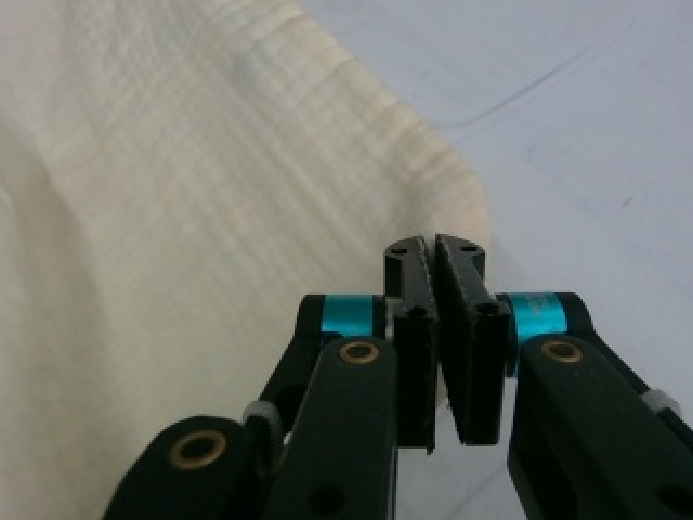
the cloth @ (139, 217) to the point at (661, 380) straight line:
171 millimeters
camera depth of the cloth @ (139, 217):
166 millimeters
the point at (63, 180) depth estimate:
177 millimeters
camera-to-point at (661, 380) distance:
125 millimeters
distance from camera to the point at (152, 76):
199 millimeters
